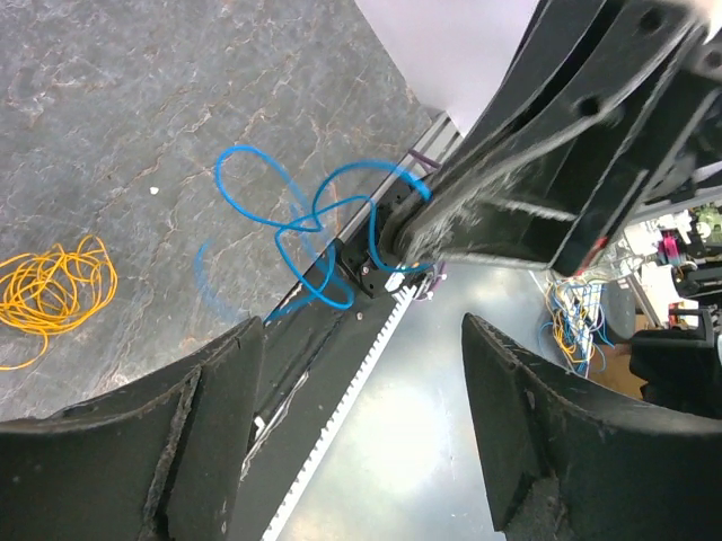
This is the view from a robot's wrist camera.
Checking the spot at pixel (73, 168) against the spot at pixel (645, 152), the one with less depth is the spot at pixel (645, 152).
Checking the spot at pixel (181, 282) against the spot at pixel (566, 234), the one with less depth is the spot at pixel (566, 234).
Checking the spot at pixel (302, 89) against the spot at pixel (256, 242), the one with less depth is the spot at pixel (256, 242).
The segment joining the spot at pixel (73, 168) and the spot at pixel (302, 89) has a length of 28.1 cm.
The photo places the spot at pixel (328, 232) at a depth of 50.2 cm.
The spot at pixel (645, 152) and the spot at pixel (181, 282) are 33.7 cm apart.
The straight-line distance between the spot at pixel (328, 232) and the spot at pixel (256, 242) is 9.7 cm.
